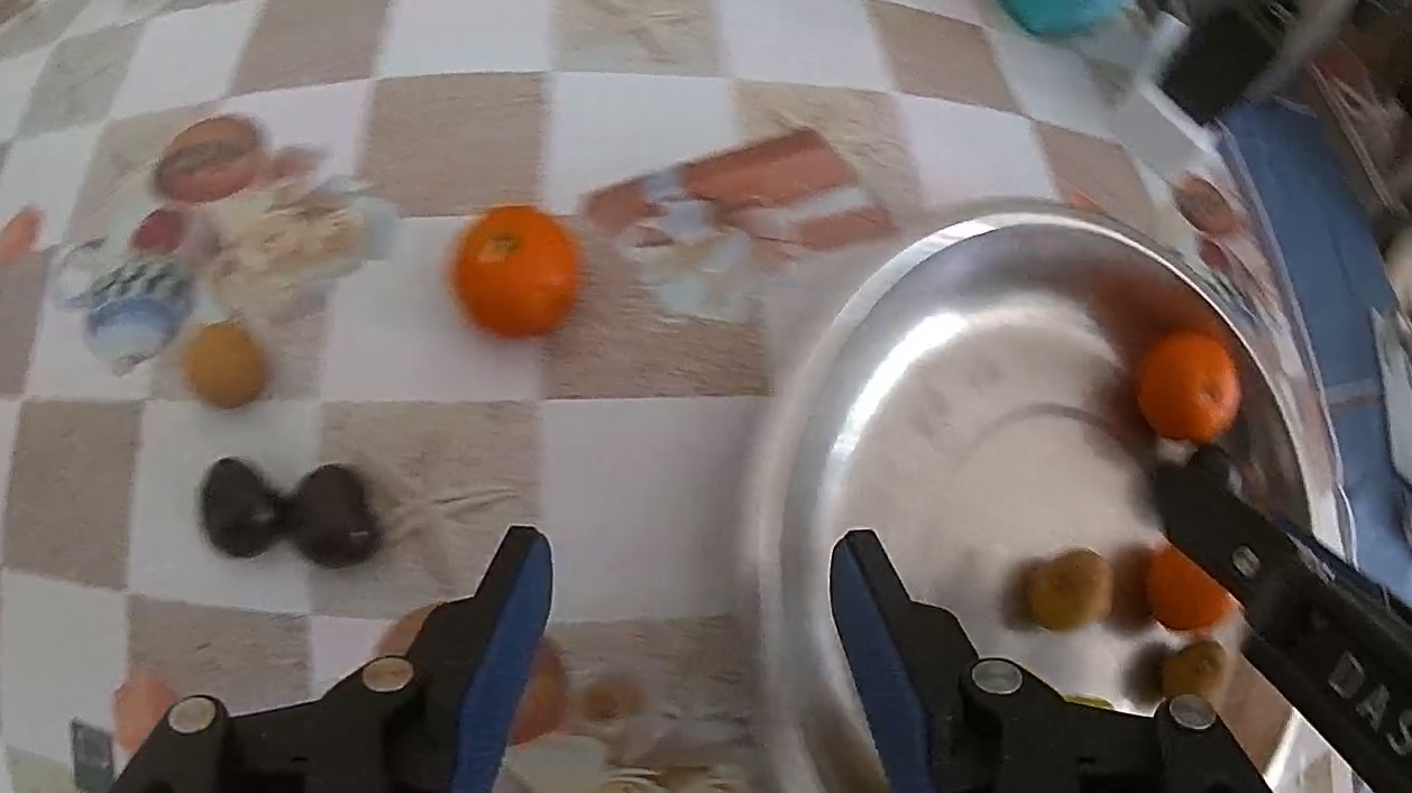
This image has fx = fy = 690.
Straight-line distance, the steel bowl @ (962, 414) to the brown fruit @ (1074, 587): 0.066 m.
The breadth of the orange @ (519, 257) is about 0.035 m.
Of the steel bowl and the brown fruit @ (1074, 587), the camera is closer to the brown fruit.
